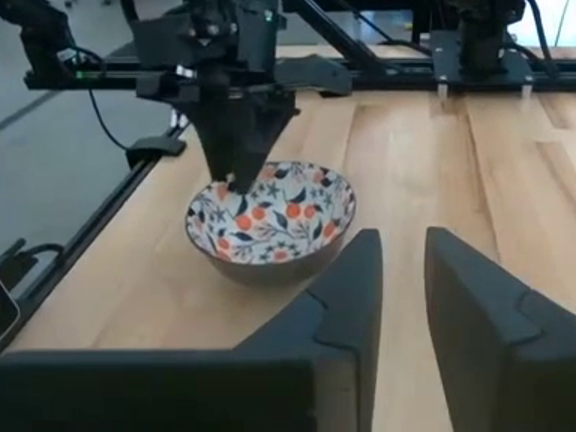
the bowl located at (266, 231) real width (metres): 0.118
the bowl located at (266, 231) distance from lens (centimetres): 38.8
